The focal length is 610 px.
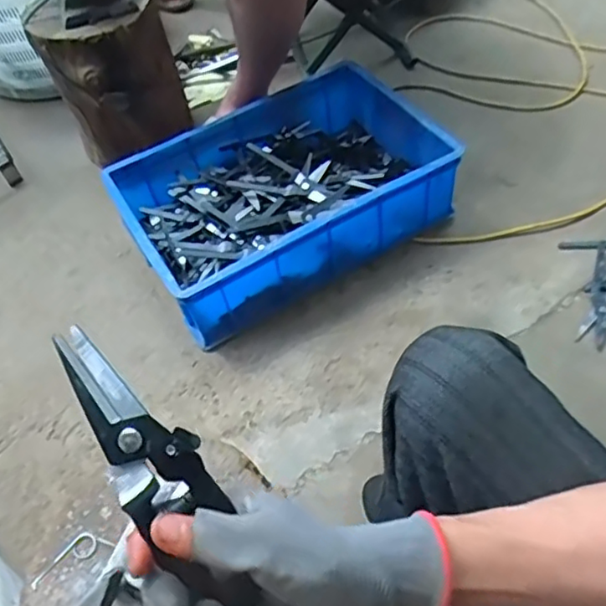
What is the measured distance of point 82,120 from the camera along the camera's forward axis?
3.933 ft

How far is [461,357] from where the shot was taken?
38.7cm

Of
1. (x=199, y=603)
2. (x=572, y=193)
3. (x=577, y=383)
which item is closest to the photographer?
(x=199, y=603)

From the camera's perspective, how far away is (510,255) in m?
1.014

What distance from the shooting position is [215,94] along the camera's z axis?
4.547 ft

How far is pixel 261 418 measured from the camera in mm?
905

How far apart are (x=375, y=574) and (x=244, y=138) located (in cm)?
93.4

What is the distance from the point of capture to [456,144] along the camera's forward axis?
3.167 feet

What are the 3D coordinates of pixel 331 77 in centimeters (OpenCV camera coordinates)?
(5.5, -43.0, 116.7)

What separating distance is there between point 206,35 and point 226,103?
1.479 ft

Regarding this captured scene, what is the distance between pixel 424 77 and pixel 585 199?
459mm

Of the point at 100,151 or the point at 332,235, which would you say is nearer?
the point at 332,235

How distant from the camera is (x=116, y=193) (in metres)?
1.029

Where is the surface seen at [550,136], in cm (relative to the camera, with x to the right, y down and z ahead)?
(47.7, -32.2, 118.1)

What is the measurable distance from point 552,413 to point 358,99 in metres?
0.905

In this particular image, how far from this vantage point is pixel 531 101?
49.45 inches

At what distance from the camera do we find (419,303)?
39.13 inches

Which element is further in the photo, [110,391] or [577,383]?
[577,383]

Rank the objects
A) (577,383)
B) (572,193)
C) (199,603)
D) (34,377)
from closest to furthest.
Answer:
(199,603), (577,383), (34,377), (572,193)

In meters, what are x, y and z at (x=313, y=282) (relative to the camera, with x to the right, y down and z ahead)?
(0.017, -0.034, 1.008)

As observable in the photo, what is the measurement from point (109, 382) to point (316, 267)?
0.691 metres

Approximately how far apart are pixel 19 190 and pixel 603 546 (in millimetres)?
1296

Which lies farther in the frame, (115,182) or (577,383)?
(115,182)
